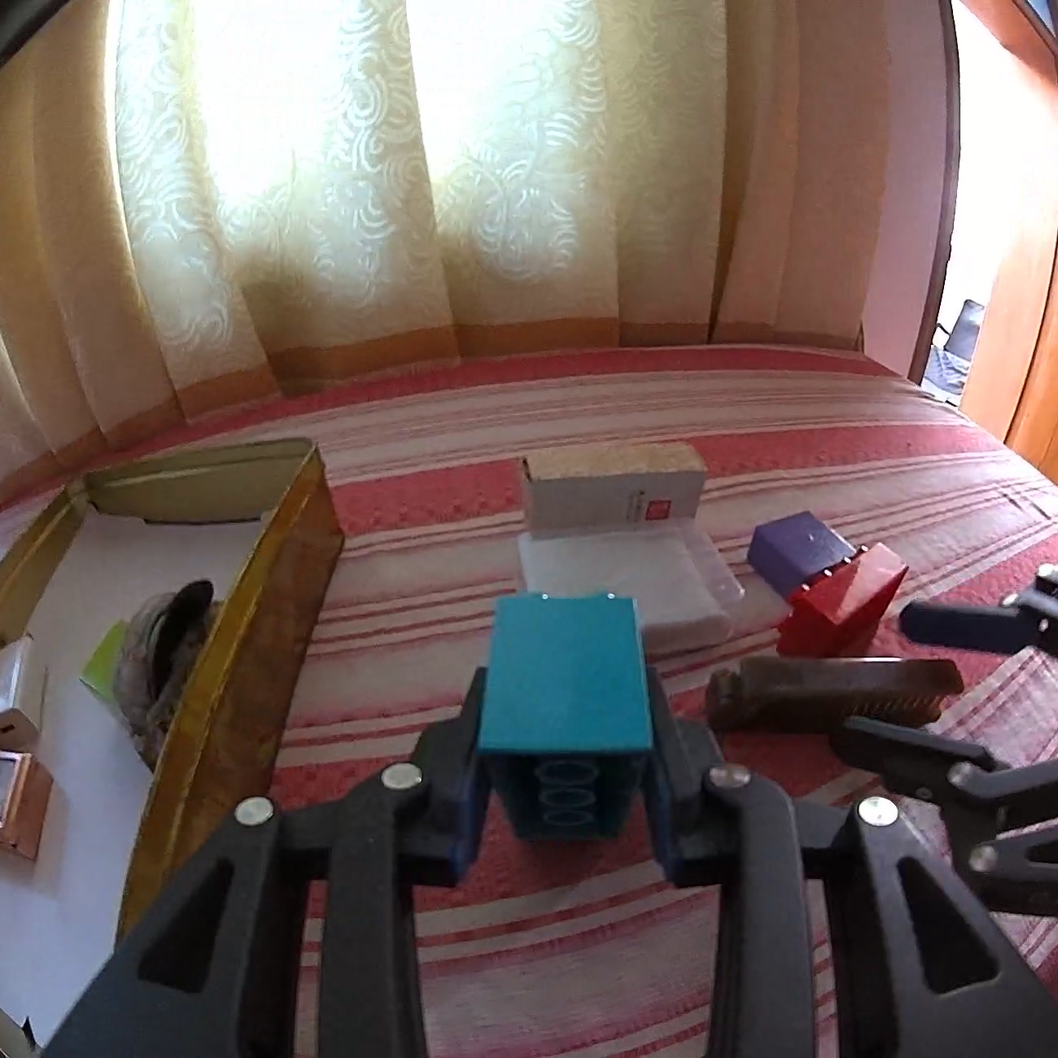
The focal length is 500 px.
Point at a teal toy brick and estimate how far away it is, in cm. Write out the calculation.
Location: (568, 718)
Edges: (482, 717), (649, 717)
Apparent size = 649 - 482 = 167 px
Physical size ≈ 3.1 cm
Depth = focal length × physical size / apparent size = 500 × 3.1 / 167 = 9.3 cm
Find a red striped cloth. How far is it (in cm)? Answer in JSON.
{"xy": [559, 949], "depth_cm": 10.3}
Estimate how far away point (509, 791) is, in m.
0.10
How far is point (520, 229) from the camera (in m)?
0.34
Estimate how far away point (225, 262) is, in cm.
26.4
